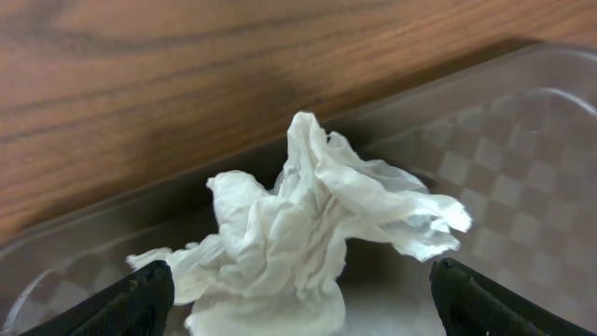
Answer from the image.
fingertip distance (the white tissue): 14mm
